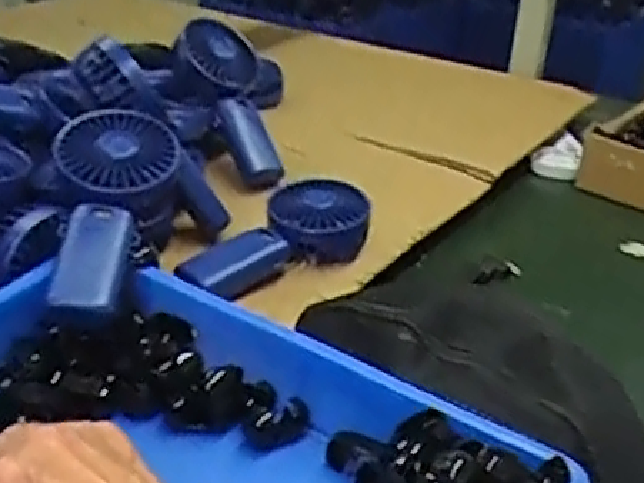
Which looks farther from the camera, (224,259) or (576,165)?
(576,165)

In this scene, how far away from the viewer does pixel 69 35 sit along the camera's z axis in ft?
4.940

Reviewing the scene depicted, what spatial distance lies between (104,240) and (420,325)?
21.5 centimetres

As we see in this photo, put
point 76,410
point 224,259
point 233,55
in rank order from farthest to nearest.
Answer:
point 233,55
point 224,259
point 76,410

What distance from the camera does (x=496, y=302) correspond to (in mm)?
638

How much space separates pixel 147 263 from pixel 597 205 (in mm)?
590

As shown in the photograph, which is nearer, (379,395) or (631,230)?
(379,395)

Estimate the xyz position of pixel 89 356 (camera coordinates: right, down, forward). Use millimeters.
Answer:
(-148, 73, 586)

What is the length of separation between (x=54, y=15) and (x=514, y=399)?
1.193 m

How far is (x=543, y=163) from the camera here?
106.7 centimetres

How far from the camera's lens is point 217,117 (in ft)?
2.886

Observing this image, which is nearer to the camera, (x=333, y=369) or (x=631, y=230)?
(x=333, y=369)

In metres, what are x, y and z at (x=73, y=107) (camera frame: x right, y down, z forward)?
(-0.211, -0.113, 0.779)

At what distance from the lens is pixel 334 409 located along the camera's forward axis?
1.890 feet

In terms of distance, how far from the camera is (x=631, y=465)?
0.540m

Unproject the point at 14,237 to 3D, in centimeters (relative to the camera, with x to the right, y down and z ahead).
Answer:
(-21.0, -0.2, 62.9)

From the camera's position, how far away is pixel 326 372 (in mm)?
573

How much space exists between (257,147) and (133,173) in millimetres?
238

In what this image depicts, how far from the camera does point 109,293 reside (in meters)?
0.576

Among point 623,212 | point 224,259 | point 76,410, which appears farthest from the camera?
point 623,212

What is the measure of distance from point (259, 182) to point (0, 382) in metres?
0.354

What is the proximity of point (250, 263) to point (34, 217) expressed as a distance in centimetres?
17.0

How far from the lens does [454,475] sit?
0.475m
